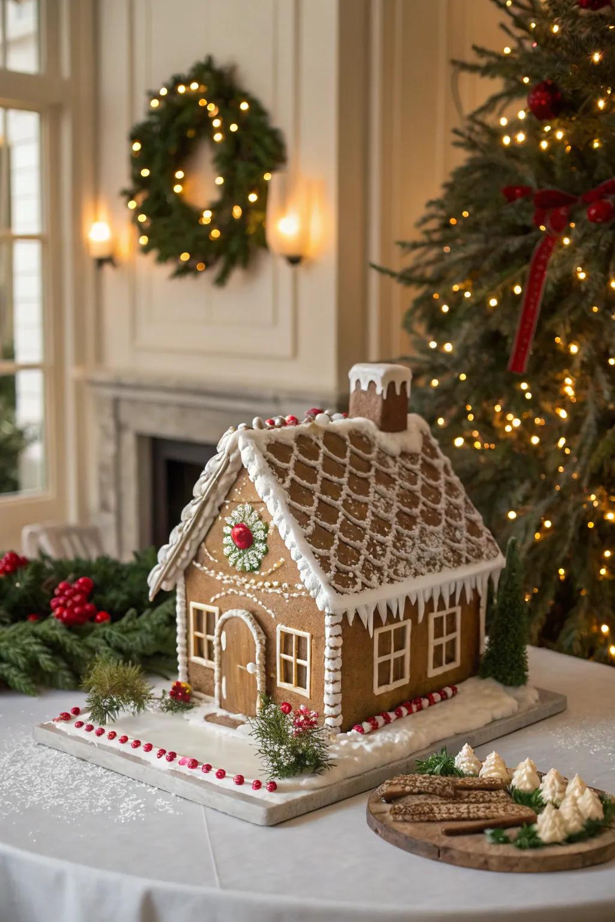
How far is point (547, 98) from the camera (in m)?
3.041
